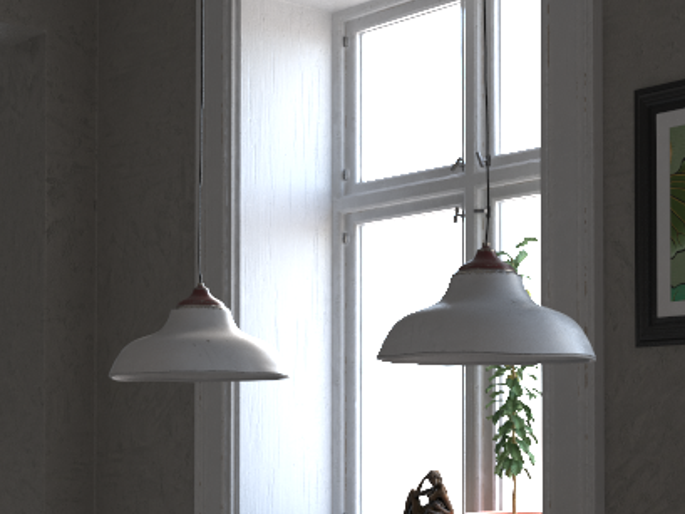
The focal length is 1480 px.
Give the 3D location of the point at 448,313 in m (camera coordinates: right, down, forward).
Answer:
(0.17, 0.09, 2.43)

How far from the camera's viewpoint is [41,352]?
17.7ft

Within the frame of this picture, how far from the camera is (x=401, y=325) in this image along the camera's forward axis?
248 centimetres

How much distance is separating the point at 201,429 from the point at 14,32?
65.3 inches

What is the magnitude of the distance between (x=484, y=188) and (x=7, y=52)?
2124mm

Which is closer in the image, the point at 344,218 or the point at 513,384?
the point at 513,384

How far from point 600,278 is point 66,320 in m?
2.47

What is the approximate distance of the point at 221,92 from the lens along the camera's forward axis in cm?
492

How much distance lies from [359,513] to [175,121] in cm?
146

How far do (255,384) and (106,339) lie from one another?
2.83ft

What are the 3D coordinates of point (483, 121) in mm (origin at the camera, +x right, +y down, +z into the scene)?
(430, -413, 4566)

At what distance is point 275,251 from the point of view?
16.1 feet

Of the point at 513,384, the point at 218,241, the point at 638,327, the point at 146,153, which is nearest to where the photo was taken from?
the point at 638,327

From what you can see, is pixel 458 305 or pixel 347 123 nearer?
pixel 458 305

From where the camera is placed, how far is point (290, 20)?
505 centimetres

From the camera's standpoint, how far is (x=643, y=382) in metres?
3.46

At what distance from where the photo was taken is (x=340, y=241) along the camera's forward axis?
5.04 metres

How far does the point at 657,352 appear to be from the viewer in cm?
343

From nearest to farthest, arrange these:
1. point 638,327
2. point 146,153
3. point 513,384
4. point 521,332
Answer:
point 521,332
point 638,327
point 513,384
point 146,153

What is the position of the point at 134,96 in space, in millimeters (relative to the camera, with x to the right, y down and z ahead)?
(-714, -554, 5421)

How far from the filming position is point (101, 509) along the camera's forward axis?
5.41 meters

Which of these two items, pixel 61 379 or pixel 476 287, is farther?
pixel 61 379

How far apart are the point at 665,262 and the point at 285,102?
190 centimetres
